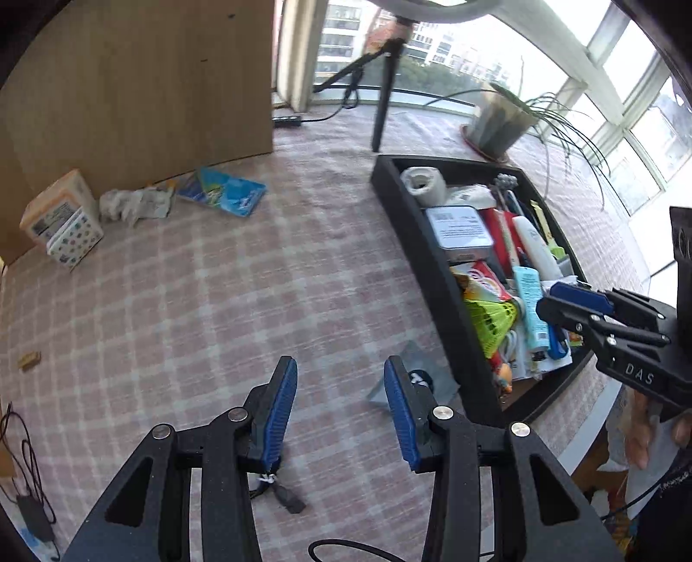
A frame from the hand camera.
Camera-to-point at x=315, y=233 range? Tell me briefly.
Maybe 28.5 centimetres.
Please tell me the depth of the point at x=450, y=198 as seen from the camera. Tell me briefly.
Estimated at 31.9 centimetres.
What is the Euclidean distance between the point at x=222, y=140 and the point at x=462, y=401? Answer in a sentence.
It comes to 41.8 centimetres.
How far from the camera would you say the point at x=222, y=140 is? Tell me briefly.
Roughly 27.5 centimetres from the viewpoint.
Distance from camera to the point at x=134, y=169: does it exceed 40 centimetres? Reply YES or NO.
NO.
